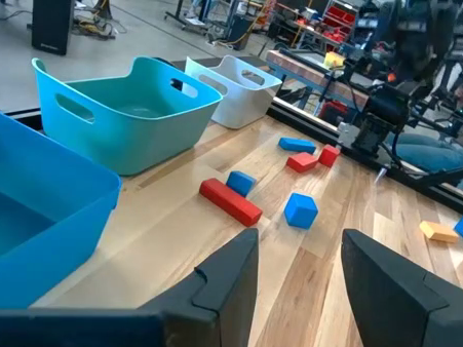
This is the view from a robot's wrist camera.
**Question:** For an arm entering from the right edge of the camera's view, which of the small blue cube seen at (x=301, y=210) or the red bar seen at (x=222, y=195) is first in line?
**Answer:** the small blue cube

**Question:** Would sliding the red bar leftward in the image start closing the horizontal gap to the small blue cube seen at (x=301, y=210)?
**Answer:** no

